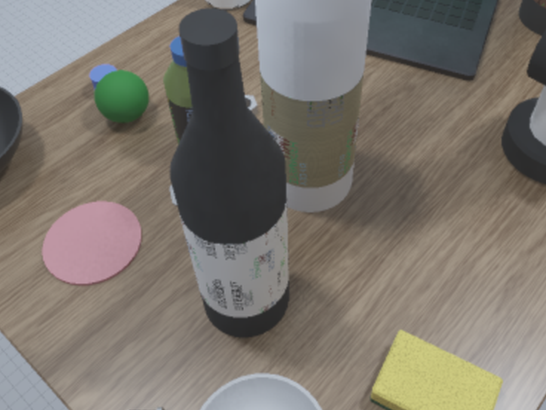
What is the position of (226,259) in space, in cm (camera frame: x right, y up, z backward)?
(-3.2, -3.7, -43.0)

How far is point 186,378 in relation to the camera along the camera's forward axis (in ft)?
1.704

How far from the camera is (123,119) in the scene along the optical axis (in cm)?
66.0

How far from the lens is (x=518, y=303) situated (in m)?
0.543

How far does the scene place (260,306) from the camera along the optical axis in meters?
0.496

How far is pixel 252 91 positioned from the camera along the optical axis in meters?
0.708

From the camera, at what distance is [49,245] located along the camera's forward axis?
593mm

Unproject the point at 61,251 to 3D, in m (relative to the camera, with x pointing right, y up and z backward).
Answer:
(-0.194, -0.042, -0.588)

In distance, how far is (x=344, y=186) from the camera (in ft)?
1.964

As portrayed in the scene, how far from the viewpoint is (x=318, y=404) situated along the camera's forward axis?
1.583 ft

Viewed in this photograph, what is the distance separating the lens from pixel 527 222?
0.592 meters
